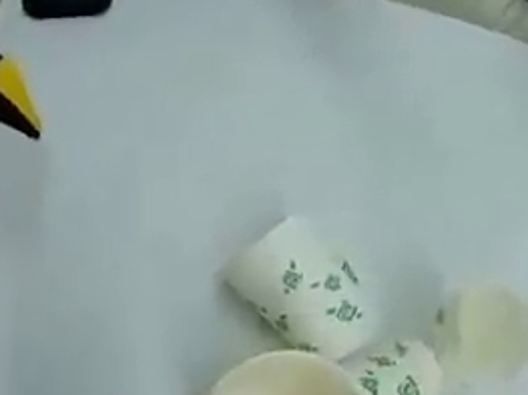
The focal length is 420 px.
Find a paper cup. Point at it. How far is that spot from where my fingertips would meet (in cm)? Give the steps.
Where the fingertips would meet: at (277, 375), depth ≈ 12.8 cm
Paper cup: at (308, 289), depth ≈ 22.5 cm
Forward = object depth − fingertip depth = 22.5 − 12.8 = 9.7 cm
Right of the fingertips ≈ 2.4 cm
Down from the fingertips ≈ -0.9 cm
Distance = √(forward² + right² + down²) = √(9.7² + 2.4² + (-0.9)²) = 10.0 cm
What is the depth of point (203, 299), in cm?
27.2
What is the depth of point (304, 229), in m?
0.237
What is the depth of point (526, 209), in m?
0.393
